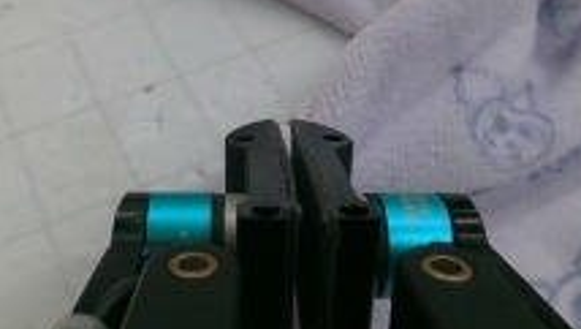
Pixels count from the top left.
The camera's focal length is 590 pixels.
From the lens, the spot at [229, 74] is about 5.5in away.
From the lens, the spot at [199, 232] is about 3.2in away.
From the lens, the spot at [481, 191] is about 4.8in away.
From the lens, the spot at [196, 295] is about 2.6in away.
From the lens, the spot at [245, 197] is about 3.3in away.
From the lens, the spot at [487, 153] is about 4.9in away.
